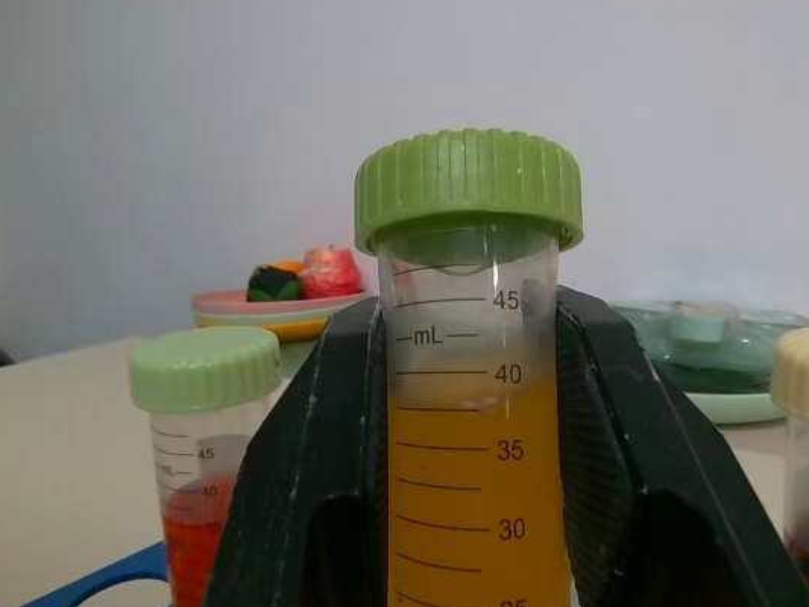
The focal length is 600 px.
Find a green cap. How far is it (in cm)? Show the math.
Location: (193, 371)
Edges: (131, 374), (279, 364)
Size in pixels = √((279 − 131)² + (374 − 364)²) = 148 px
True size ≈ 3.3 cm
Depth = focal length × true size ÷ size in pixels = 600 × 3.3 ÷ 148 = 13.4 cm
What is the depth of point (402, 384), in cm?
8.5
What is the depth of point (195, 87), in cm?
80.6
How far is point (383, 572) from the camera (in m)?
0.067
